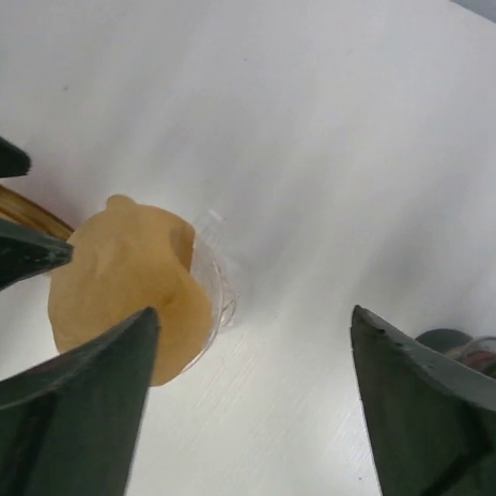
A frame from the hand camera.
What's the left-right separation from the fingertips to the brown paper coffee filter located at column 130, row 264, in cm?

6.9 centimetres left.

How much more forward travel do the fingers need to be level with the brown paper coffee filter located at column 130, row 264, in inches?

2.5 inches.

